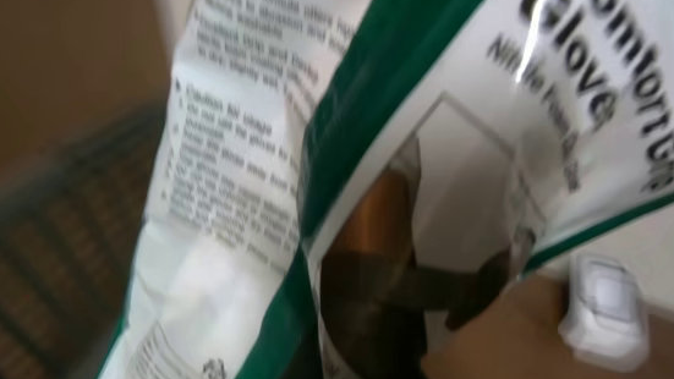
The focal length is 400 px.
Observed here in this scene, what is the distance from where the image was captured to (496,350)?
56.0 cm

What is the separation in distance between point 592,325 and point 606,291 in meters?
0.056

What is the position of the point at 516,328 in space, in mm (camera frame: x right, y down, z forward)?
(274, 211, 590)

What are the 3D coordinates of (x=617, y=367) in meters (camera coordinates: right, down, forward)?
(0.411, 0.261, 0.559)

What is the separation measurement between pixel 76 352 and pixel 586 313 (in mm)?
693

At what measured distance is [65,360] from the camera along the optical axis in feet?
1.626

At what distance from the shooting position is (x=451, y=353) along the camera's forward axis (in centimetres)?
55.1

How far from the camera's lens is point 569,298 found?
0.582 metres

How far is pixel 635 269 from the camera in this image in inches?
25.11

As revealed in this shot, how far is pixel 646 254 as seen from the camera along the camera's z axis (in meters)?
0.612

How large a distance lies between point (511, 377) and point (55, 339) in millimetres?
612

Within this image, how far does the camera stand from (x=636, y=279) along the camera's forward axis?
64.9 centimetres

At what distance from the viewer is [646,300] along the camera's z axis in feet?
2.142

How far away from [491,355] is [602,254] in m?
0.257

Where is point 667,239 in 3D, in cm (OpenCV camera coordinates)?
(50.1, 7.5, 58.3)

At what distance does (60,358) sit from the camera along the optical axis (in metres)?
0.496
